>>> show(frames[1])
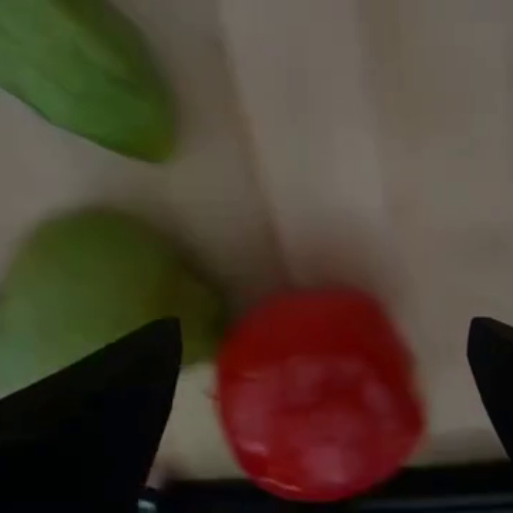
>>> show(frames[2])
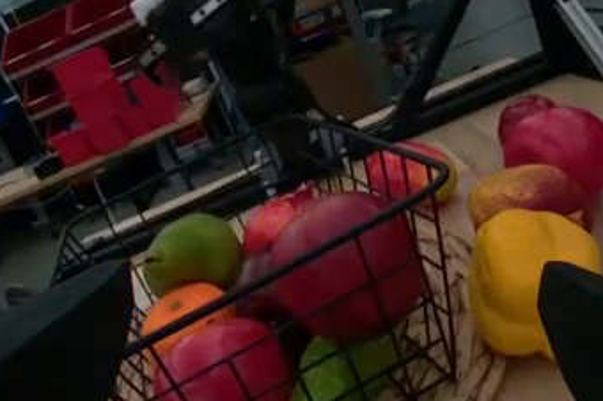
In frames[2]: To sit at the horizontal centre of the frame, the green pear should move right.
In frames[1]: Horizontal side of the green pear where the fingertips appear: right
